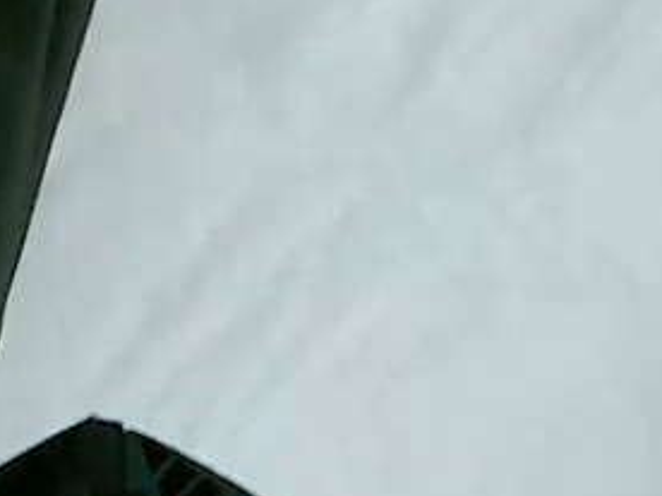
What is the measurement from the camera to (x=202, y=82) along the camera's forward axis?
0.152 meters

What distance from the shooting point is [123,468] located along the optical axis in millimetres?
122

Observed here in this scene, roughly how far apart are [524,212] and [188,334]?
0.054m

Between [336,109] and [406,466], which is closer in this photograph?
[336,109]

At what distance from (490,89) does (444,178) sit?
0.014m

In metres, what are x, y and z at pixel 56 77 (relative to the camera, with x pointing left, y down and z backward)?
(0.037, -0.023, -0.144)

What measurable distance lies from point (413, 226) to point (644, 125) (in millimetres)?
35

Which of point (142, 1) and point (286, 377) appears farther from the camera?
point (286, 377)

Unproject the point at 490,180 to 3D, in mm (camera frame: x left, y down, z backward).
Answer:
(-23, -10, -166)

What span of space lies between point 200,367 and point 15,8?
0.066 metres

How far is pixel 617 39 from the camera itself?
159 millimetres

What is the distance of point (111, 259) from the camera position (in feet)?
0.534

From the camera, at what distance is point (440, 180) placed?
0.540 ft

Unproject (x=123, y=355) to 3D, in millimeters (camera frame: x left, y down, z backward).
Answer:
(33, 17, -171)

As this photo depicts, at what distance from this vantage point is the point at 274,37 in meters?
0.151

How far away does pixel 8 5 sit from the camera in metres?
0.133

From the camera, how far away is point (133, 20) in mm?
147

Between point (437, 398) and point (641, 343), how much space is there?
0.033 meters

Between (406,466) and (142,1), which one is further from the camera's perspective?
(406,466)

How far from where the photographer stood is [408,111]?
0.521 feet

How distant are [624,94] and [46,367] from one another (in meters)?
0.096
